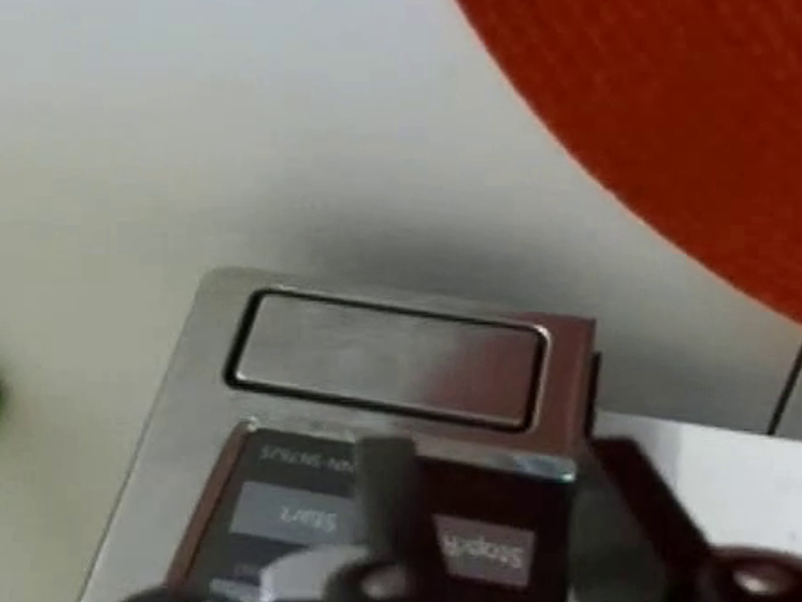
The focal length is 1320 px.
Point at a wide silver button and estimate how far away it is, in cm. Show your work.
Location: (384, 357)
Endpoints: (241, 336), (539, 382)
Apparent size = √((539 - 241)² + (382 - 336)²) = 302 px
True size ≈ 6.4 cm
Distance = focal length · true size / apparent size = 1320 · 6.4 / 302 = 28.0 cm
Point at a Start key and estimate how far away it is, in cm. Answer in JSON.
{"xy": [289, 514], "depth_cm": 25.8}
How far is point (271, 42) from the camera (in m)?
0.280
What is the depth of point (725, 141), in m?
0.267
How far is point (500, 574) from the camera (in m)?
0.246
